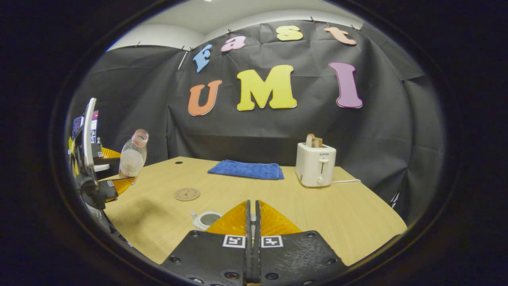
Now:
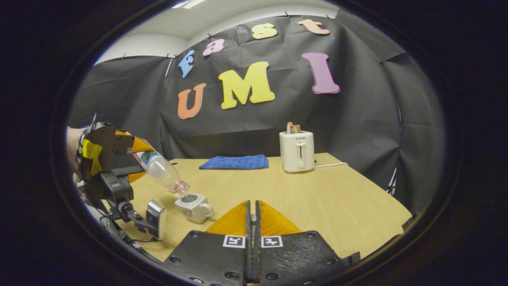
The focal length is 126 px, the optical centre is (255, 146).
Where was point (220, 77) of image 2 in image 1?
[238, 75]
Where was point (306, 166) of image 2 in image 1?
[324, 182]
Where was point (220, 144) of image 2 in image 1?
[231, 147]
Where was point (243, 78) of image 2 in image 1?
[264, 79]
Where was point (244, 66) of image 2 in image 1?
[266, 68]
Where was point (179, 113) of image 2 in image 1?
[189, 109]
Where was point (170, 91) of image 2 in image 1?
[182, 85]
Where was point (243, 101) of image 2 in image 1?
[261, 105]
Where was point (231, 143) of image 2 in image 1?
[243, 148]
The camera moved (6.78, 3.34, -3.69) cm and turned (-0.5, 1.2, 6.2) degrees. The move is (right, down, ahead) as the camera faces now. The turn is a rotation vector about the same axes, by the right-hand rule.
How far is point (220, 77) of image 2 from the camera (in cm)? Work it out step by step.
Match in image 1: (238, 75)
Lens distortion: too large to triangulate
Depth by eye ≈ 76.0 cm
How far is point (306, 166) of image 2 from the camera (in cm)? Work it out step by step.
Match in image 1: (324, 182)
Lens distortion: too large to triangulate
Depth by eye ≈ 44.2 cm
